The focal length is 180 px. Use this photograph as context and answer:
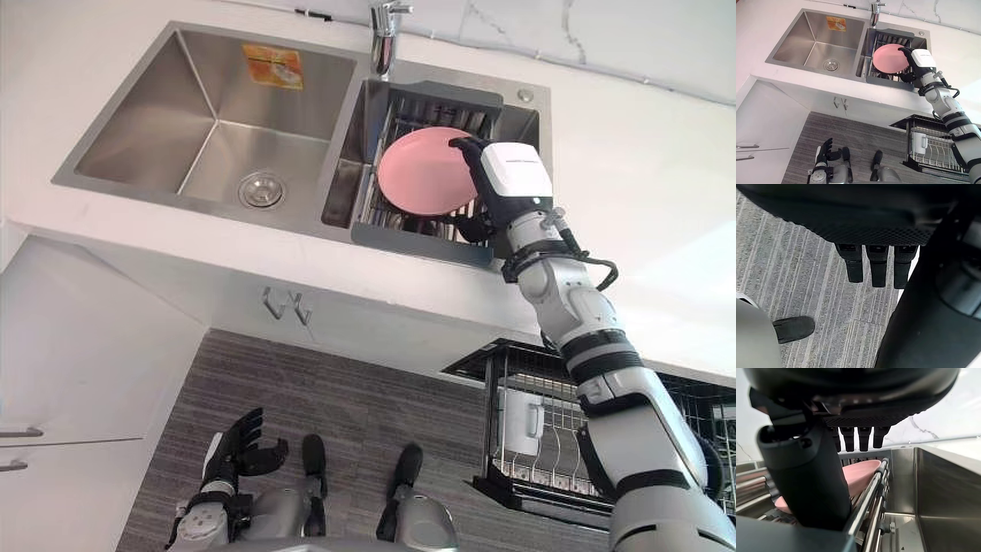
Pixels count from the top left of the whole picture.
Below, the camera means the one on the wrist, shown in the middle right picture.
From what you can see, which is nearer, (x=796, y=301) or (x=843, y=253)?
(x=843, y=253)

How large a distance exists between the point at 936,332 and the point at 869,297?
2.037ft

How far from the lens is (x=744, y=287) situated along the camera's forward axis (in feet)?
1.847

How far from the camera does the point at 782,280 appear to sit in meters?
0.595

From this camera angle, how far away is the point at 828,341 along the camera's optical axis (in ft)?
1.958

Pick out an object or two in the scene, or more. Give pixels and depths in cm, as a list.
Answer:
- floor (806, 303): 60.2 cm

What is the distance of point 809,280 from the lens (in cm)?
61.8

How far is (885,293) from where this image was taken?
27.05 inches

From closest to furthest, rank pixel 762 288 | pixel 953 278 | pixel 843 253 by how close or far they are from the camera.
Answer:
1. pixel 953 278
2. pixel 843 253
3. pixel 762 288

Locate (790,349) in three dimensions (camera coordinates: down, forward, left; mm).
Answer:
(222, 564, 201)

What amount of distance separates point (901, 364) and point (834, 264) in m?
0.602

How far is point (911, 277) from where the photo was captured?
56 mm

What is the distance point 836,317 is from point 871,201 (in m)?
0.593

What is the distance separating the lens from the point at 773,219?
0.619 metres

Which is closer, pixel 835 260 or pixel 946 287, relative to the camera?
pixel 946 287

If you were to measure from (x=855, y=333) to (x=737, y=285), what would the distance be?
14.29 inches

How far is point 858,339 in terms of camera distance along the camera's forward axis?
0.624 metres

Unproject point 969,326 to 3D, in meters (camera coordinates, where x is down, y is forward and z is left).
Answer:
(0.014, 0.045, -0.030)
